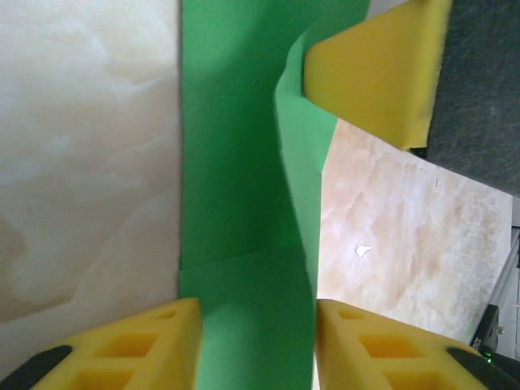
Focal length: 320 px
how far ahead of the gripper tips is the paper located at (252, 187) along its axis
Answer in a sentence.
Counting only the direction the gripper points, the paper located at (252, 187) is ahead of the jaw tips by 0.024m.
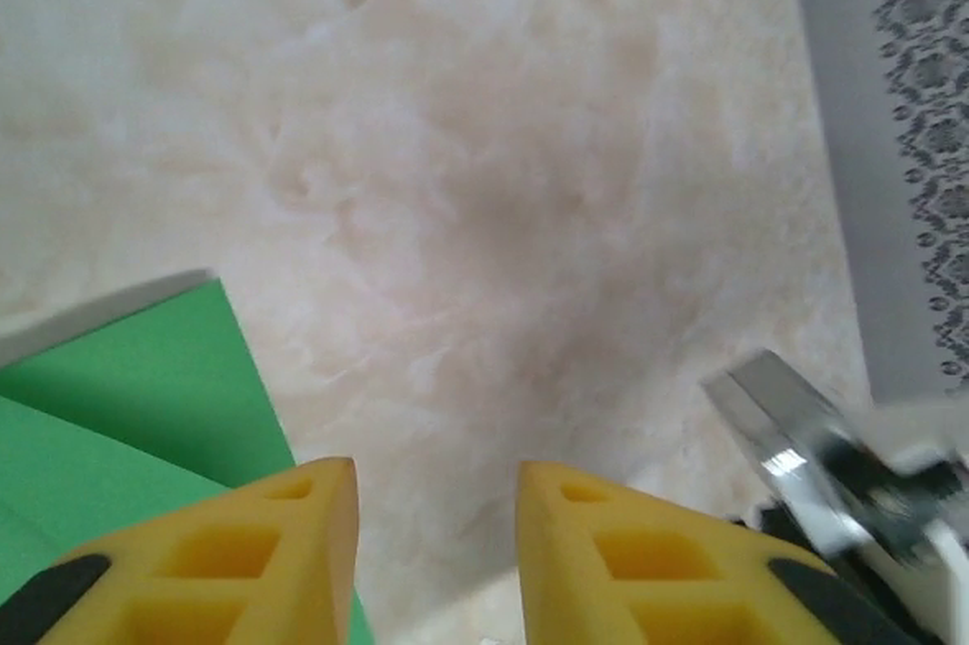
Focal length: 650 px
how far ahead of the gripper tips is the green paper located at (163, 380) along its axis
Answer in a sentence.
Counting only the direction the gripper points, the green paper located at (163, 380) is ahead of the jaw tips by 0.075m.
